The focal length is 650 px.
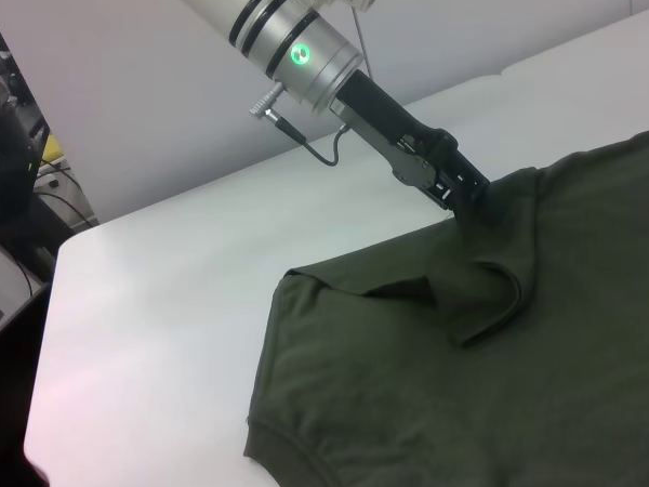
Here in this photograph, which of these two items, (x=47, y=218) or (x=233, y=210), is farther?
(x=47, y=218)

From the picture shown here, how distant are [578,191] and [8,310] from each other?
1504 millimetres

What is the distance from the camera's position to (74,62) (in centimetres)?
73.5

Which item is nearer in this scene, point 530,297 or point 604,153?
point 530,297

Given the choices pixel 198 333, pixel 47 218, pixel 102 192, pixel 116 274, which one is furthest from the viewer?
pixel 47 218

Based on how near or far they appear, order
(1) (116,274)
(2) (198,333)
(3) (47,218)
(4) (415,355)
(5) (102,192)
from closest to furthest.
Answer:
(4) (415,355), (2) (198,333), (1) (116,274), (5) (102,192), (3) (47,218)

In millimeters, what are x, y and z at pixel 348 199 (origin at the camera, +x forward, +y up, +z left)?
(652, 44, -24)

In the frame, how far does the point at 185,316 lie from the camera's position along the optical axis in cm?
55.1

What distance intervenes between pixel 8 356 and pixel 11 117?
89.6 cm

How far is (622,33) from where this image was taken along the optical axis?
83.8 centimetres

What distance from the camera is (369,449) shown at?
14.06 inches

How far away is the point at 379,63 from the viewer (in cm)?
84.8

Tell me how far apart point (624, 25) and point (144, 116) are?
24.68 inches

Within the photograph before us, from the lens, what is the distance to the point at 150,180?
82.3cm

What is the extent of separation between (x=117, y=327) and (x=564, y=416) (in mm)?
381

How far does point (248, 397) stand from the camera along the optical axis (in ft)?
1.431

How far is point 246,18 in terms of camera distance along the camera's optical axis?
0.443 m

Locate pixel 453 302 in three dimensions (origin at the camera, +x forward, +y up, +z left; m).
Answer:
(0.444, -0.040, -0.088)

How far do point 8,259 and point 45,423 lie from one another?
4.069 ft

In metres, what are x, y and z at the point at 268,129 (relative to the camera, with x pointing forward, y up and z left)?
(0.832, 0.145, 0.071)

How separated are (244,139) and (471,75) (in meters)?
0.317

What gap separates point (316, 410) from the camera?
1.298ft
